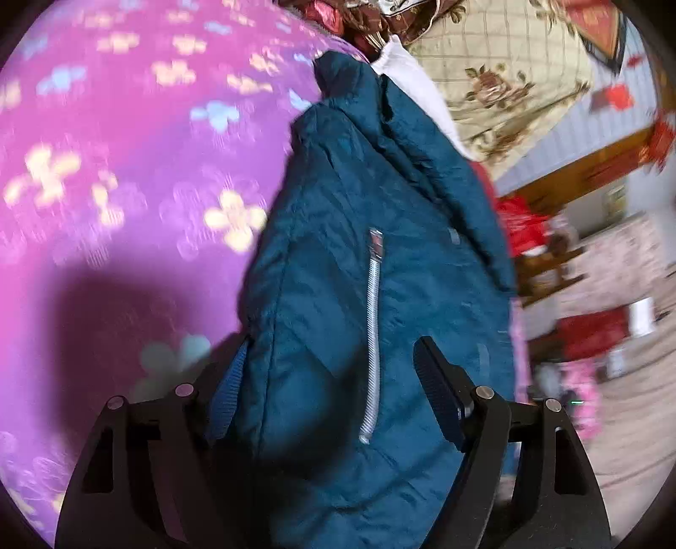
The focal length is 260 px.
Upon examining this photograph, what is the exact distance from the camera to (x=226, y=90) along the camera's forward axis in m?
0.161

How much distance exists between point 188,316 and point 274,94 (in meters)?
0.218

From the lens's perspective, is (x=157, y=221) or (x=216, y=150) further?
(x=216, y=150)

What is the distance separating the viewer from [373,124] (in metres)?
0.224

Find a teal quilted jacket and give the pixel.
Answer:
(338, 262)

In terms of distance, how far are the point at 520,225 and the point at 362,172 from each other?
4.836ft

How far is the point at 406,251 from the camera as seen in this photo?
0.682 ft

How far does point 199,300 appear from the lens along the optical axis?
0.108 meters

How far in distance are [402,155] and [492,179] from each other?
0.993m

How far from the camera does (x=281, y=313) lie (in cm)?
11.0

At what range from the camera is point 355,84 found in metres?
0.234

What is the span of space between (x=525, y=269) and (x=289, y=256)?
158.8cm

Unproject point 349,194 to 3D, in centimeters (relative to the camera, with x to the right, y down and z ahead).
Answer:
(1.0, -5.7, 17.3)

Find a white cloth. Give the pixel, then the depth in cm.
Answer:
(416, 80), 56.2 cm

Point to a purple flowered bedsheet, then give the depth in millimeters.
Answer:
[127, 178], 94 millimeters

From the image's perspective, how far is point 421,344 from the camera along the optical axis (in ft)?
0.333

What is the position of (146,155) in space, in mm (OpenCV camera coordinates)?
(-104, -67, 105)

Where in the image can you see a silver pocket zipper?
(373, 338)

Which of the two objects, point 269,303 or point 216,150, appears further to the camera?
point 216,150

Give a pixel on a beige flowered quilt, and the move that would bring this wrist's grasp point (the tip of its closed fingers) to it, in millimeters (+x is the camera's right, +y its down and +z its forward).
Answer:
(507, 89), offset (695, -789, 532)

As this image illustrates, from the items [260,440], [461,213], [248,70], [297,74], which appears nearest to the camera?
[260,440]

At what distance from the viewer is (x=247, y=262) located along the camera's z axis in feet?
0.437
